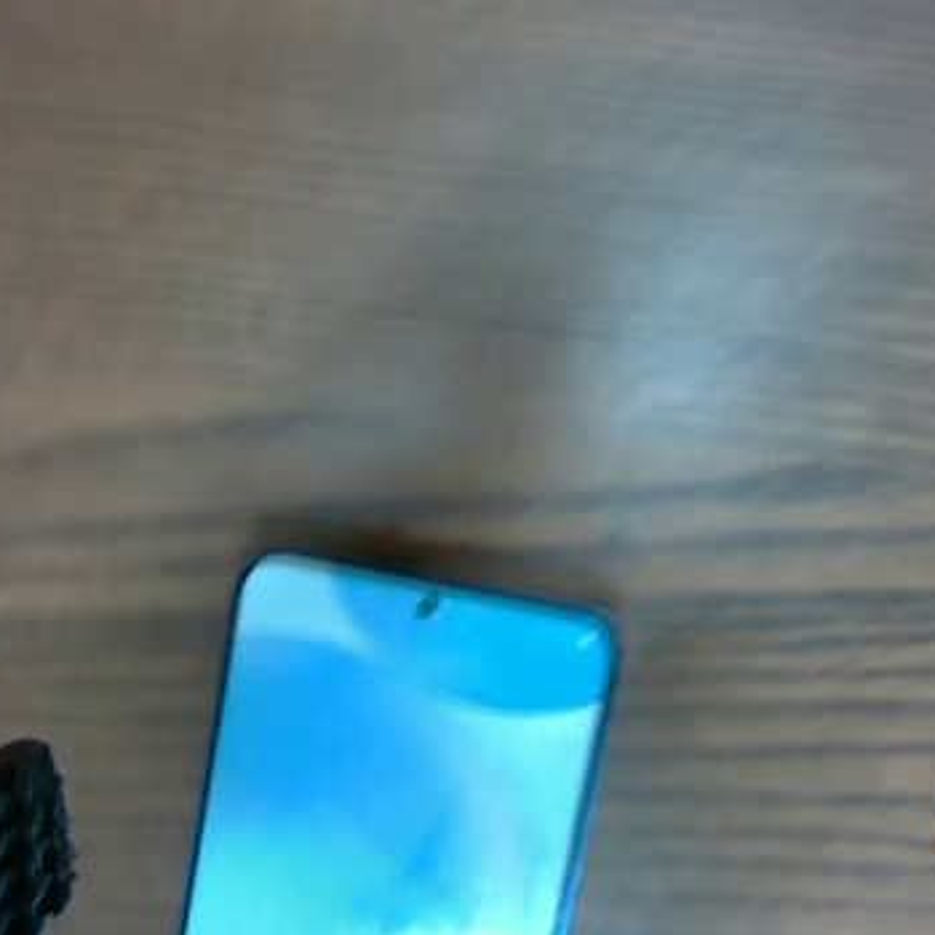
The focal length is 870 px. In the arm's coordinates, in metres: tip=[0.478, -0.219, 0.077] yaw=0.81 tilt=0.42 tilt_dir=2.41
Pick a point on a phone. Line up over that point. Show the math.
Phone: pixel (412, 690)
Where the gripper would land: (483, 649)
Offset right in the picture ~ -0.014 m
Offset up in the picture ~ -0.007 m
Picture right, in the arm's axes = (cos(yaw), sin(yaw)) = (cos(0.81), sin(0.81)) = (0.689, 0.724)
Picture up, in the arm's axes = (-sin(yaw), cos(yaw)) = (-0.724, 0.689)
Move = offset right * picture right + offset up * picture up = -0.014 * (0.689, 0.724) + (-0.007) * (-0.724, 0.689) = (-0.005, -0.015) m
New position = tip + move = (0.478, -0.219) + (-0.005, -0.015) = (0.473, -0.234) m
Length of the move = sqrt((-0.005)**2 + (-0.015)**2) = 0.016 m
Already lined up (within 0.02 m)? 0.016 < 0.02, so yes
